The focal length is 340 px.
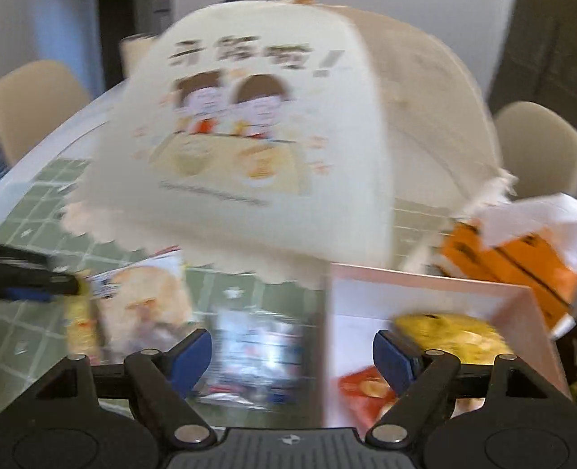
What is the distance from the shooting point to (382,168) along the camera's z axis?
0.28m

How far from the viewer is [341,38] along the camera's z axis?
28.9cm

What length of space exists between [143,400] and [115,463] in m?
0.02

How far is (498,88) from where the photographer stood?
140.5 centimetres

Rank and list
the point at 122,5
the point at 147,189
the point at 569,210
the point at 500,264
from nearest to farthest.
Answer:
the point at 569,210, the point at 500,264, the point at 147,189, the point at 122,5

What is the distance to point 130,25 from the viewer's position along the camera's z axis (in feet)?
9.07

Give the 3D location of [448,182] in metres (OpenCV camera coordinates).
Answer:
(0.254, -0.086, 0.491)

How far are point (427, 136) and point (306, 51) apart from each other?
288 millimetres

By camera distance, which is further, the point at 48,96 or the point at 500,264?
the point at 48,96

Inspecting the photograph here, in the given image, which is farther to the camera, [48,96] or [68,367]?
[48,96]

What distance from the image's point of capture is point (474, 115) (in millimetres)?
447

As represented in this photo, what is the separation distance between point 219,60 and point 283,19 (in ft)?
0.27

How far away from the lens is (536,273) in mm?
248

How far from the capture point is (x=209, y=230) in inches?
12.52

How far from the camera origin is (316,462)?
0.05 m

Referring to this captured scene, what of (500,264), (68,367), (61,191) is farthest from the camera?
(61,191)

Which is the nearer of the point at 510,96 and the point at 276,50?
the point at 276,50

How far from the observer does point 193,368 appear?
104 mm

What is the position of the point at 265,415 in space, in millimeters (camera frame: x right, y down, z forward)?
(-17, 130, 216)

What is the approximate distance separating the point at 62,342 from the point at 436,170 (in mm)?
554

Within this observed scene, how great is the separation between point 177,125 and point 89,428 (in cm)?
31.1

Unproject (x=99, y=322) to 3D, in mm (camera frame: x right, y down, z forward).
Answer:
(-154, 69, 235)

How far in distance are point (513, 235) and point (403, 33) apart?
0.34 meters
